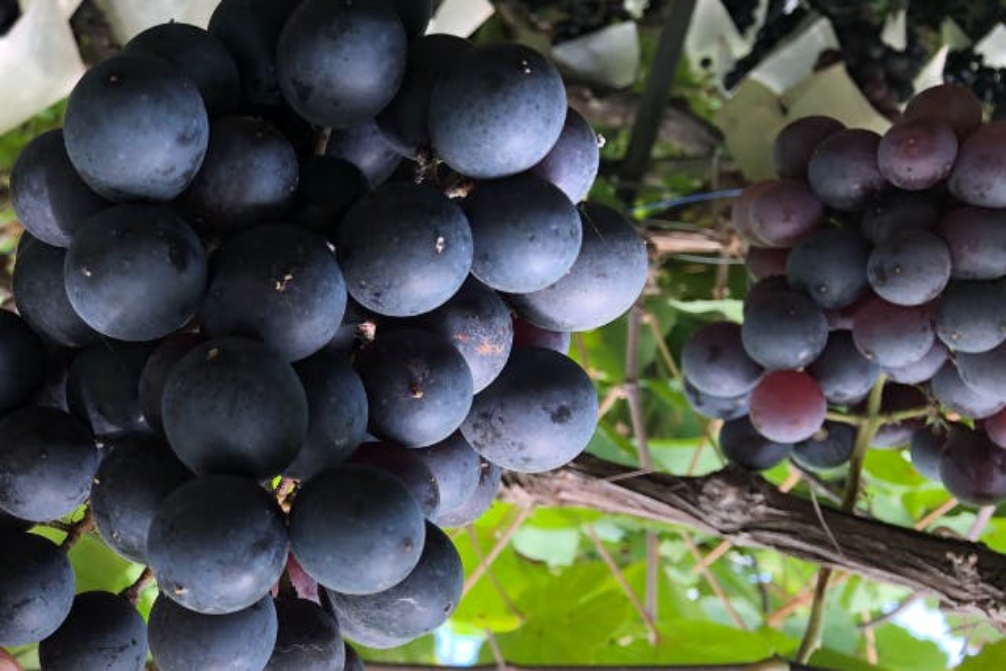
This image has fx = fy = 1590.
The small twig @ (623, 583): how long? 0.049m.
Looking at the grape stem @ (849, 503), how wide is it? 0.004m.
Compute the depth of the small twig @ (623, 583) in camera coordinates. 0.598m.
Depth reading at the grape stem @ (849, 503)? 0.526m.
